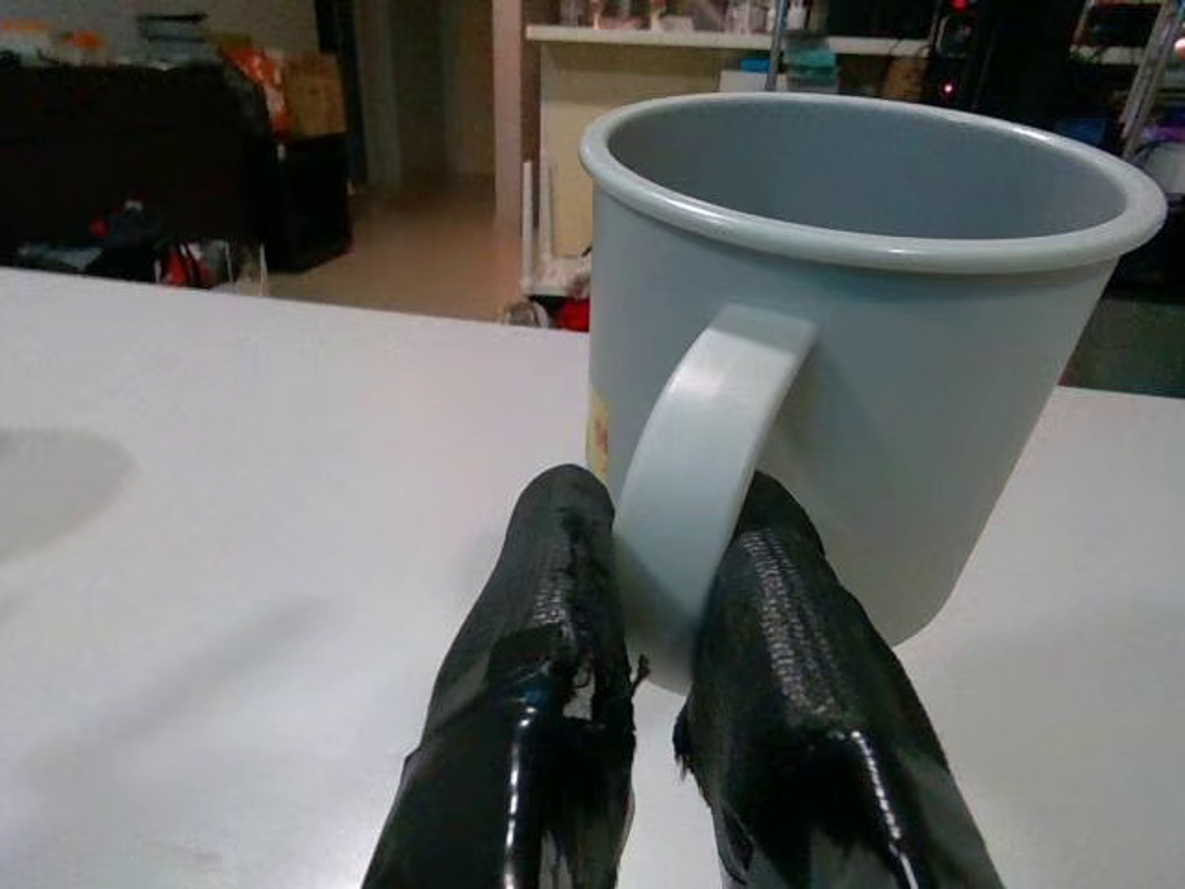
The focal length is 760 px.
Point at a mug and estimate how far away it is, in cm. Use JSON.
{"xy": [845, 287], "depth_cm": 8.5}
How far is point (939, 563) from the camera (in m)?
0.123
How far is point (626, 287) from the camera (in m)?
0.106
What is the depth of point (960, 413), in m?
0.099
